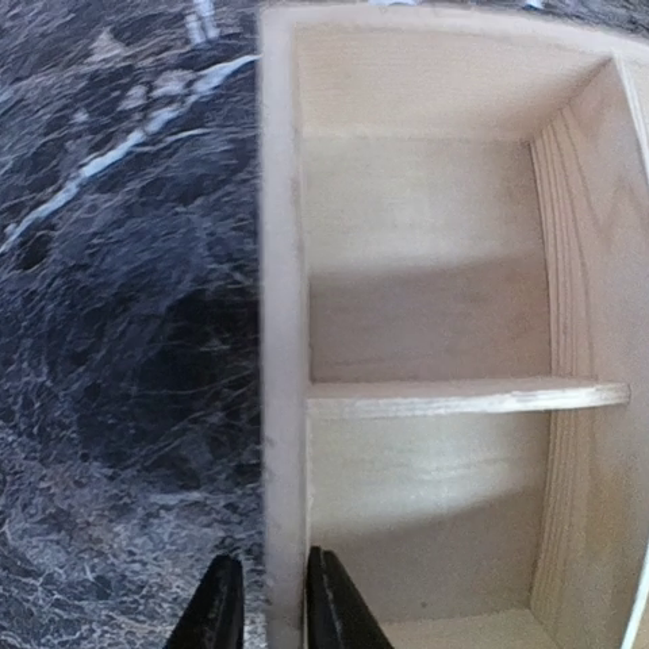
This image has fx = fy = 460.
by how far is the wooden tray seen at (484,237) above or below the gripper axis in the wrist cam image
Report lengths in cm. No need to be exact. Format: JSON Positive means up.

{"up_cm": 6}

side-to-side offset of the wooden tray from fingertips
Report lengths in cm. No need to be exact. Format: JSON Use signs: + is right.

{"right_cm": 6}

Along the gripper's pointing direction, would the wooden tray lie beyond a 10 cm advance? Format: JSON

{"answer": false}

